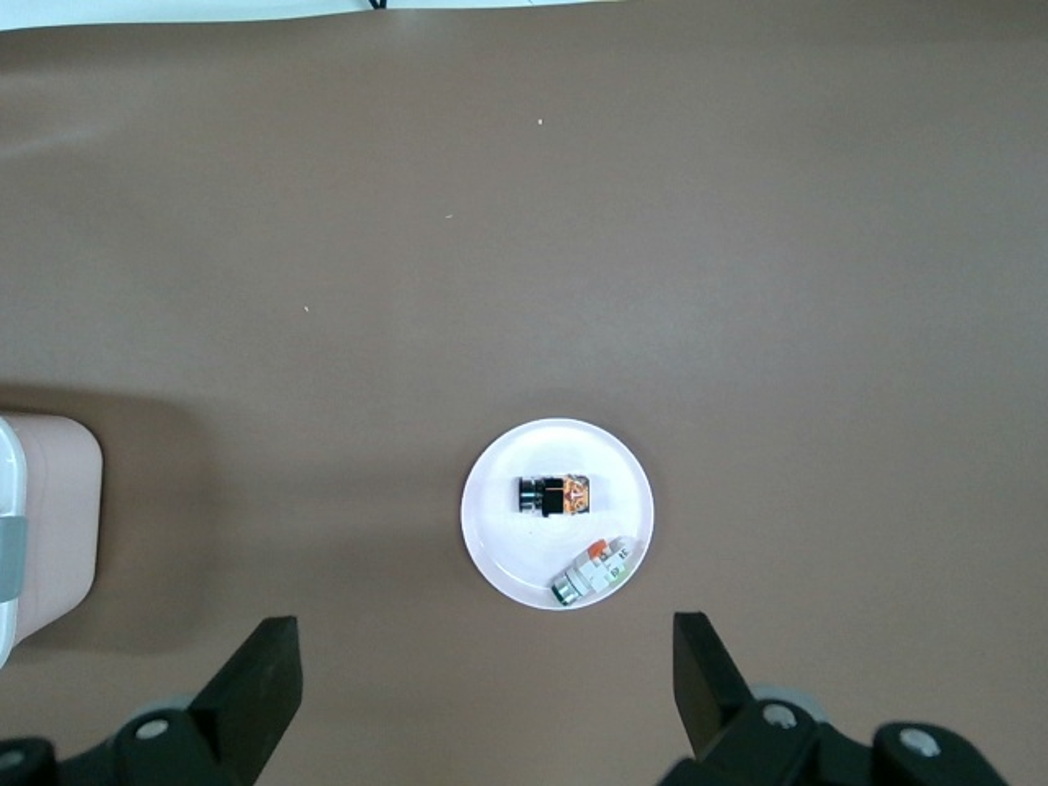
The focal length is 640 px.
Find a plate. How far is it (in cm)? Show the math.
Location: (521, 549)
Edge pixels: (462, 514), (652, 514)
Apparent size = 652 - 462 = 190 px
Actual size: about 18.2 cm
Depth = focal length * actual size / apparent size = 640 * 18.2 / 190 = 61.3 cm
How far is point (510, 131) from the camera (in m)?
0.62
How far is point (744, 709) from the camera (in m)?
0.11
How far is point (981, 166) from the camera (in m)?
0.61
